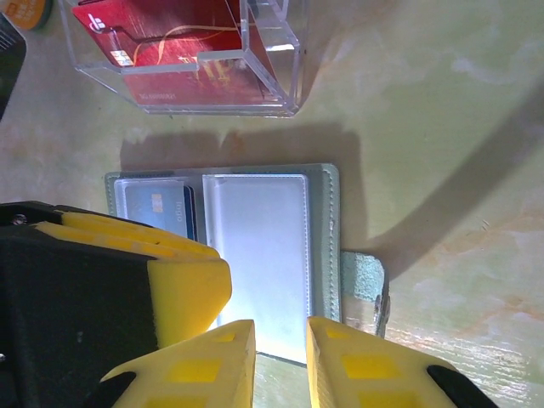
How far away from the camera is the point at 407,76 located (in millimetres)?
134

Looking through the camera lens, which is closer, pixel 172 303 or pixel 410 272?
pixel 172 303

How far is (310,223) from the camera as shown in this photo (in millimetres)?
157

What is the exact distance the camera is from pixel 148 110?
204 mm

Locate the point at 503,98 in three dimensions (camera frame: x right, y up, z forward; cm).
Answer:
(8.4, 3.9, 12.0)

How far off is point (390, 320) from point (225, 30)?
14.4cm

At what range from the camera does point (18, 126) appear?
0.913ft

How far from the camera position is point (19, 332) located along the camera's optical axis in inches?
3.12

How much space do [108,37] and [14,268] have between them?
12.7cm

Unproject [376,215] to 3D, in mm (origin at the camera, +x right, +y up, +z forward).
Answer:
(46, -5, 148)

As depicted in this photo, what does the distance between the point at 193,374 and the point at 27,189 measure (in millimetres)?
296

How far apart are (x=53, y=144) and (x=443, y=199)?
0.275 m

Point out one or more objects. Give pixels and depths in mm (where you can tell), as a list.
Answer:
- pale clear plastic sleeve (260, 255)
- clear plastic box (285, 33)
- red card (171, 52): 152 mm

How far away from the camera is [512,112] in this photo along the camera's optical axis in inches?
4.71

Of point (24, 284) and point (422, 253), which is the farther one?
point (422, 253)

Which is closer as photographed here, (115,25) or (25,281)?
(25,281)

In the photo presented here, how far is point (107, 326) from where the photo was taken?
3.43 inches

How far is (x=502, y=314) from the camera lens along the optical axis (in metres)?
0.130
